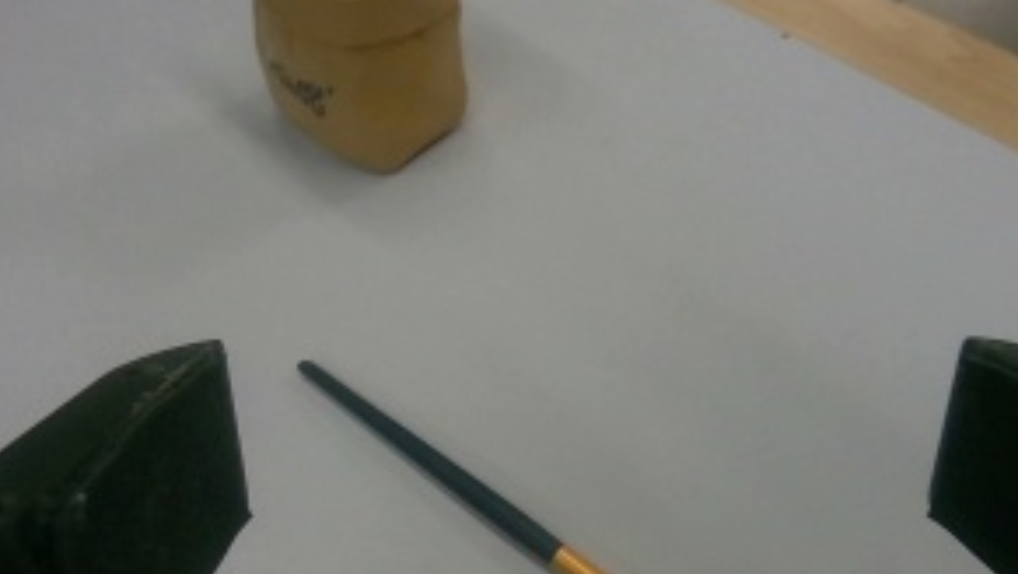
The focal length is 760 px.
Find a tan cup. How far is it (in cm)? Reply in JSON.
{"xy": [358, 29], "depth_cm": 25.6}
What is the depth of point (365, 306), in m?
0.275
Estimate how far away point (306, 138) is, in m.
0.324
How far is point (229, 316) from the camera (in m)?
0.273
